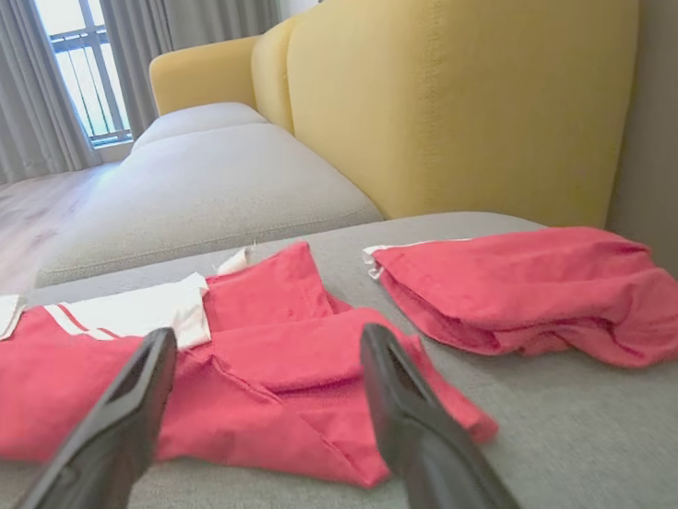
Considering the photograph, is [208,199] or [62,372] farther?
[208,199]

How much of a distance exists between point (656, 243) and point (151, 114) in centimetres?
353.3

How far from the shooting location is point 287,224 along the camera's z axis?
66.8 cm

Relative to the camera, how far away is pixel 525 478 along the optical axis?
0.211 m

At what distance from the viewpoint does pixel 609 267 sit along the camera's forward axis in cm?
32.3

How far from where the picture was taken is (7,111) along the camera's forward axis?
3.191m

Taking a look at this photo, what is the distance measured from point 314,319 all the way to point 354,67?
65.3cm

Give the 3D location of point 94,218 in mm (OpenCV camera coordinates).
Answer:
(-411, -64, 721)

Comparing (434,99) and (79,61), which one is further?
(79,61)

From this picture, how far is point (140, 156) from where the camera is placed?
1.235m

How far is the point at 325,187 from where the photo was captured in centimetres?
76.5

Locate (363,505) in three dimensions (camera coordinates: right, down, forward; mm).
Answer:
(12, 112, 197)

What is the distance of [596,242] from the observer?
13.17 inches

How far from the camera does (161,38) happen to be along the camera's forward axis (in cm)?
333.2

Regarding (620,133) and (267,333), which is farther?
(620,133)

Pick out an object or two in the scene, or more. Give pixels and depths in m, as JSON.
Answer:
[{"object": "yellow padded back cushion", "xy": [455, 73], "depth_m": 0.612}]

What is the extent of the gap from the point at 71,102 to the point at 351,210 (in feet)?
11.494

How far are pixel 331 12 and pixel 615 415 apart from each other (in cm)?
98.8
